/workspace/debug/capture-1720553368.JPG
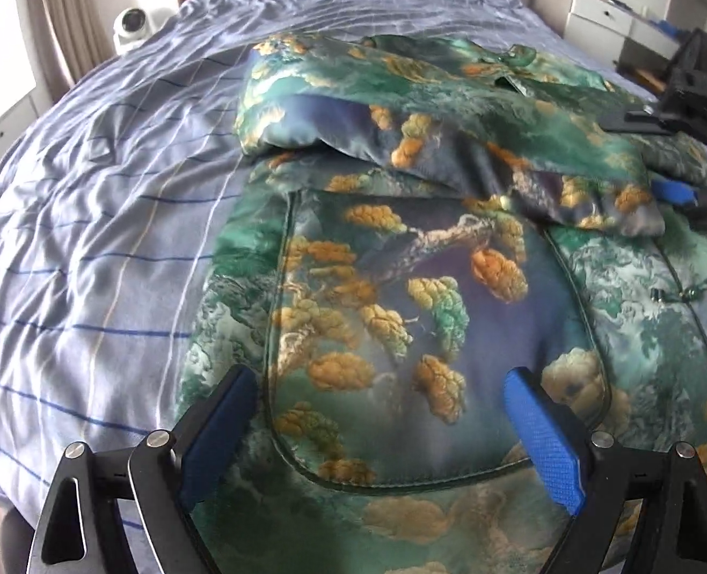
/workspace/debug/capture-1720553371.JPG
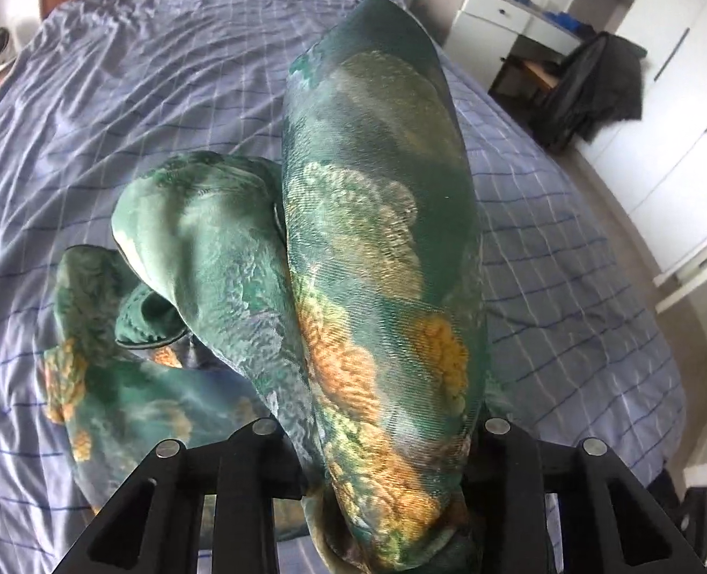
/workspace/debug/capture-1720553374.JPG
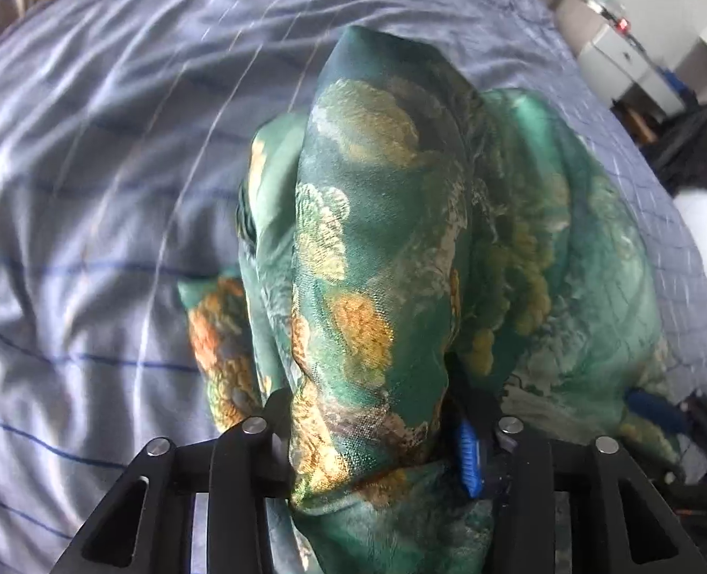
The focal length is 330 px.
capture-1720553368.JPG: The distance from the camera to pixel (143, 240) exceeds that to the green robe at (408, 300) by 5.2 centimeters.
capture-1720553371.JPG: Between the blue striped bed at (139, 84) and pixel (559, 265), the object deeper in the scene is the blue striped bed at (139, 84).
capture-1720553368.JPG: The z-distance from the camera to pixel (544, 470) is 7.0 centimeters.
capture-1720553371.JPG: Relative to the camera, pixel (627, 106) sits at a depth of 116.2 centimeters.
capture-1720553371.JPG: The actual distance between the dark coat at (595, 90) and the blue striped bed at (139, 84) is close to 193.6 centimeters.
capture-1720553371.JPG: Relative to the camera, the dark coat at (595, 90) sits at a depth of 116.1 centimeters.
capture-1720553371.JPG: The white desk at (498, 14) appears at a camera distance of 107.0 centimeters.
